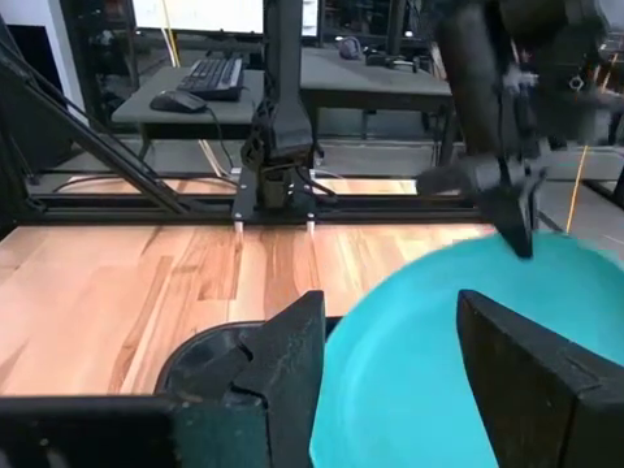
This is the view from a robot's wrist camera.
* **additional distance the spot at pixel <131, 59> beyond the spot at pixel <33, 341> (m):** 2.60
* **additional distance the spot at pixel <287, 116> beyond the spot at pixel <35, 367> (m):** 0.15
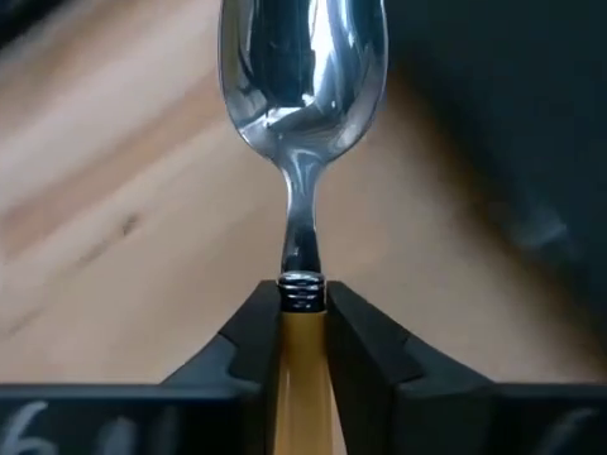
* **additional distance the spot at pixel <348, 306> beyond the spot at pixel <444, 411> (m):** 0.04
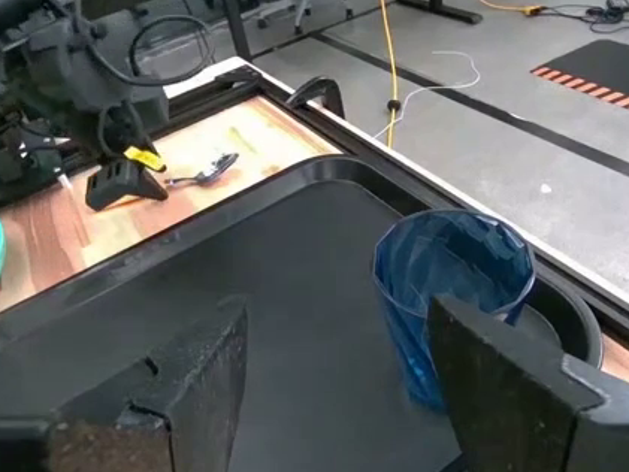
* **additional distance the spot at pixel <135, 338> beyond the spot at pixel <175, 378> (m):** 0.35
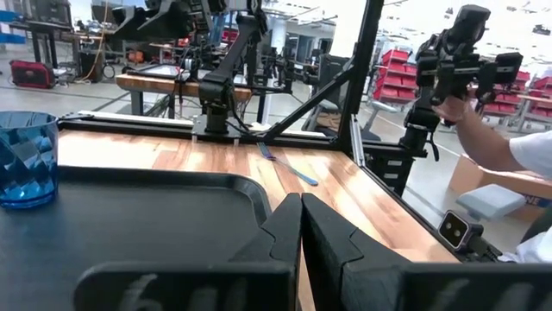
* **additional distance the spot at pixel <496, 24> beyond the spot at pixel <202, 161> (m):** 3.52
